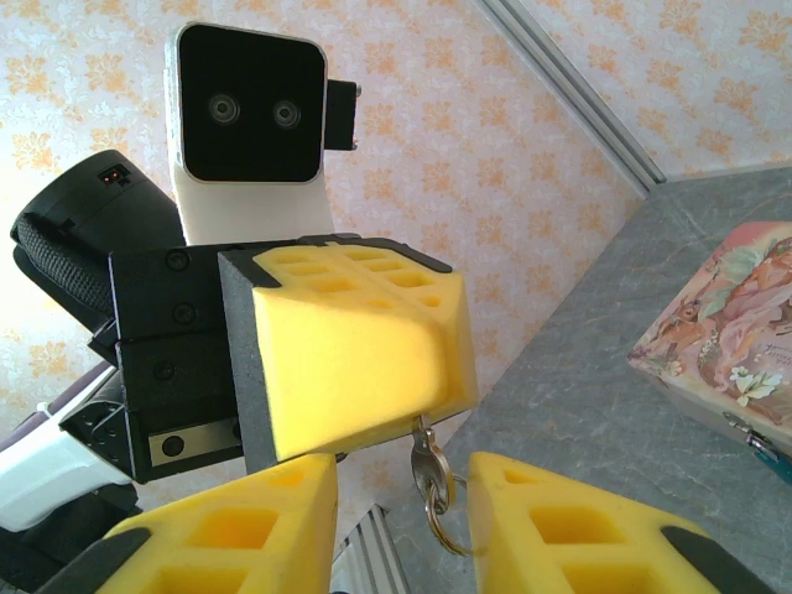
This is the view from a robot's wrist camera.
Q1. Sweeping your eyes across the image from left to right, which do you reach first, the padlock near <770, 448> or the key near <428, 468>?
A) the padlock
B) the key
A1. B

Q2. Is `depth(the key near <428, 468>) - depth(the padlock near <770, 448>)` negative or positive?
A) positive
B) negative
A2. B

Q3. If a line-scan sensor read this frame column by column starting from the right edge, which would it capture first, the key near <428, 468> or the padlock near <770, 448>?
A) the key
B) the padlock
A3. B

